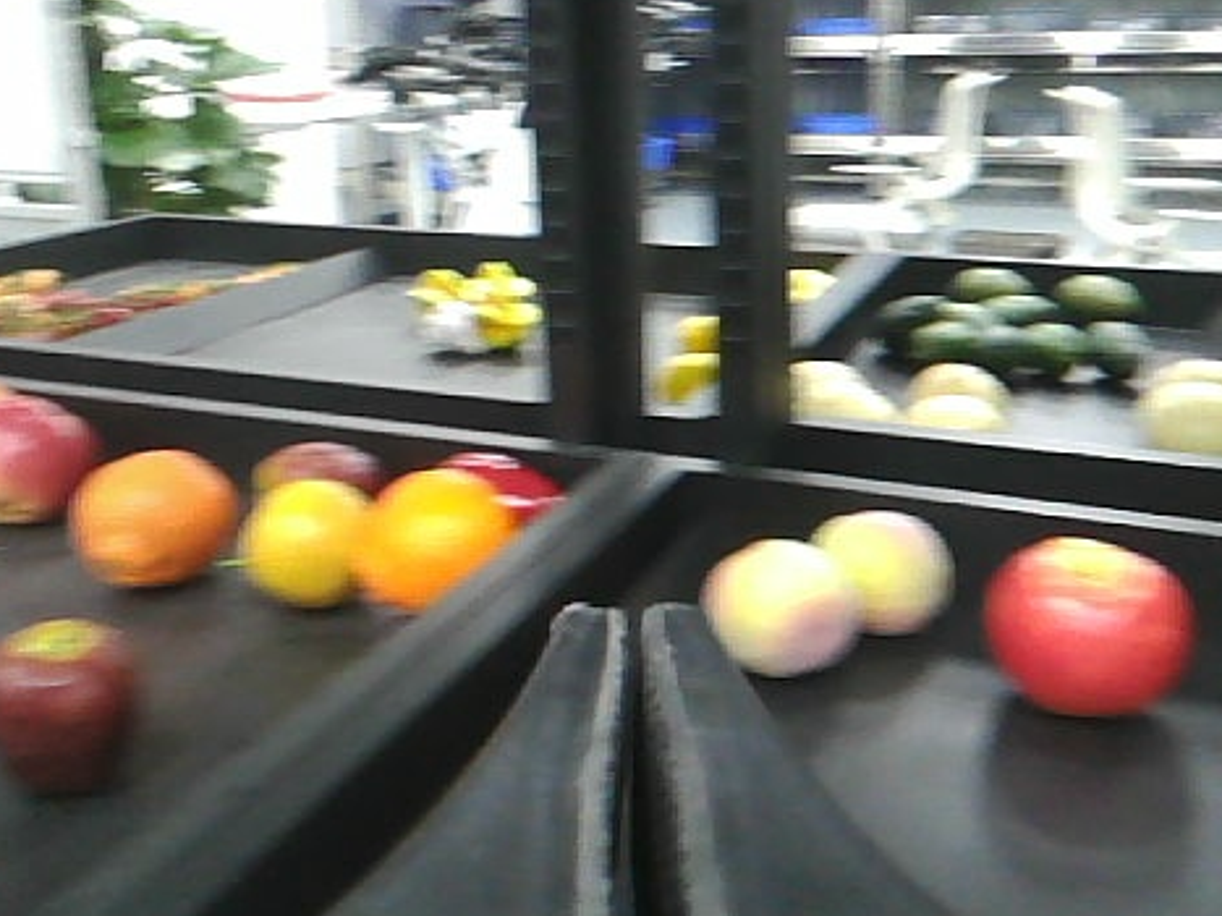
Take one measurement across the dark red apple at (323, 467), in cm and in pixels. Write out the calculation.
Real size ≈ 9.1 cm
Edge pixels: (255, 466), (383, 469)
Apparent size = √((383 - 255)² + (469 - 466)²) = 128 px
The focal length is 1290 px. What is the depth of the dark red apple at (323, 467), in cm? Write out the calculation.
Distance = focal length × real size / apparent size = 1290 × 9.1 / 128 = 91.7 cm
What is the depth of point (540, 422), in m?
1.06
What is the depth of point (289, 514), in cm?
82.0
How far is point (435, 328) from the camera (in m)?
1.46
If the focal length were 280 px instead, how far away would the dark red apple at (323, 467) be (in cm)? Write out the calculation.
Distance = focal length × real size / apparent size = 280 × 9.1 / 128 = 19.9 cm
